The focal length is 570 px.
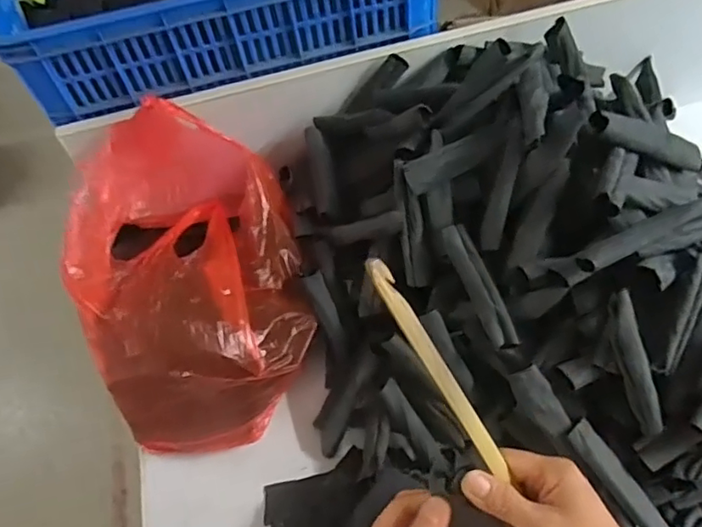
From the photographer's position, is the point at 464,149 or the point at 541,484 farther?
the point at 464,149

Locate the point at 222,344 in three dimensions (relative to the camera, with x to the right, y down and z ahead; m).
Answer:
(-0.150, 0.095, 0.667)

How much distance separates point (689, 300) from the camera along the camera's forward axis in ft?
1.89

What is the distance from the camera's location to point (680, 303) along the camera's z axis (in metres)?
0.58

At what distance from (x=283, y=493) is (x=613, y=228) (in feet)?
1.65

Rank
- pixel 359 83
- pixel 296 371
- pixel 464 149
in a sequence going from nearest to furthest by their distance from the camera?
pixel 464 149, pixel 296 371, pixel 359 83

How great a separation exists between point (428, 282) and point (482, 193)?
0.415 feet

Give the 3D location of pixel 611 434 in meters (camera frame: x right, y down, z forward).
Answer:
(0.291, 0.191, 0.618)

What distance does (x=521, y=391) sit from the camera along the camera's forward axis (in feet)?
2.01

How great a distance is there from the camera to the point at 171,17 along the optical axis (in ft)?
2.43

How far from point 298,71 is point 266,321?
373 mm

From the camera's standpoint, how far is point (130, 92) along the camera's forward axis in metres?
0.80

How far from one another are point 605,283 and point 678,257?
0.251ft

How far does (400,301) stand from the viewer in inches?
14.25

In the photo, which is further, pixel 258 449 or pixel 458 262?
pixel 258 449

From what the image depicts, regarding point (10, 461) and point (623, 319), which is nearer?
point (623, 319)

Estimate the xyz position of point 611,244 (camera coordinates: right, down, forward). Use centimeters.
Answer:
(26.2, -1.9, 56.3)

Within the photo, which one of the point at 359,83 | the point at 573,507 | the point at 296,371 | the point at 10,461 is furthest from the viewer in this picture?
the point at 10,461

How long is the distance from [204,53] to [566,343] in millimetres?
600

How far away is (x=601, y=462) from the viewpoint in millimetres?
595

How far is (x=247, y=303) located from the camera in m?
0.71

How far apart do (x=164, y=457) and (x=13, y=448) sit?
1361mm

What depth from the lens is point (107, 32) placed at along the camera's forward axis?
73.2 cm
